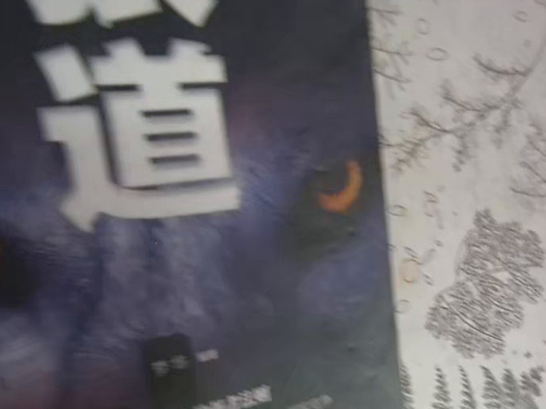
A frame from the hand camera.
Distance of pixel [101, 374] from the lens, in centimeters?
14.8 centimeters.

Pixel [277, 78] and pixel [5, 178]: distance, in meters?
Best guess: 0.080 meters.

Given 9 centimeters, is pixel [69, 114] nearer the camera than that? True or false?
False.

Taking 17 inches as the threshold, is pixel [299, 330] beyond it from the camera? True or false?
False.

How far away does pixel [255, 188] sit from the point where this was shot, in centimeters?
I'd say 17.0 centimeters.

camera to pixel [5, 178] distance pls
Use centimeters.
Roughly 14.6 centimeters.

